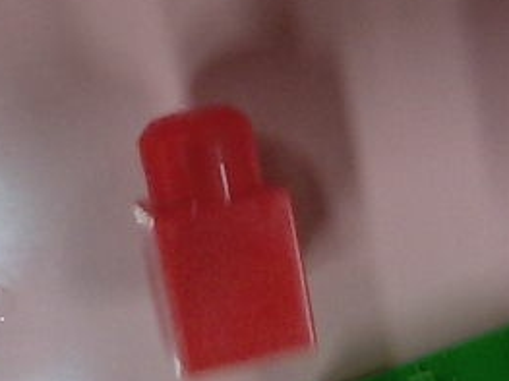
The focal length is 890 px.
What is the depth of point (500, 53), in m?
0.22
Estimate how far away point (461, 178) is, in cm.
23.0
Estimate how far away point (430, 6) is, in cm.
22.2
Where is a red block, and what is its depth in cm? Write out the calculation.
Pixel: (225, 233)
Opposite edges: (198, 109), (249, 361)
Size in the image = √((249 - 198)² + (361 - 109)²) = 257 px
Actual size ≈ 5.7 cm
Distance from the camera = focal length · actual size / size in the image = 890 · 5.7 / 257 = 19.7 cm
